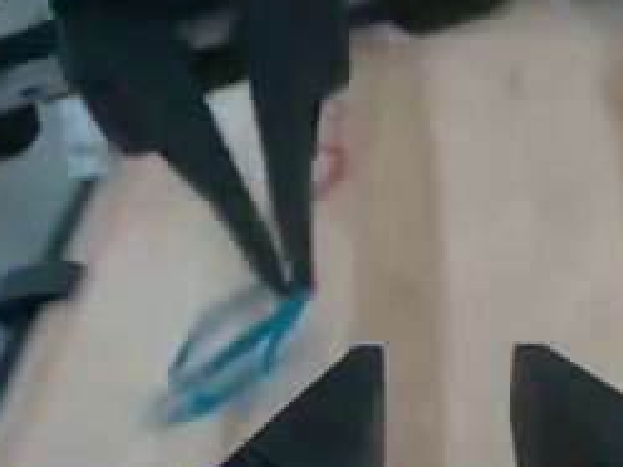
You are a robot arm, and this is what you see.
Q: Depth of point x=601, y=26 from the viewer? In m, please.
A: about 0.480 m
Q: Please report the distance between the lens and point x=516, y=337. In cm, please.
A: about 34.8 cm
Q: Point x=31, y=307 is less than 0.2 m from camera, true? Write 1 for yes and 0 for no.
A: 0
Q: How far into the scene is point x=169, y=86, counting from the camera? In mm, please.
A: about 216 mm
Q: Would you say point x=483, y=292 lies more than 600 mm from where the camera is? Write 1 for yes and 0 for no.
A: 0
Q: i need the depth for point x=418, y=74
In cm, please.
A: about 51.1 cm
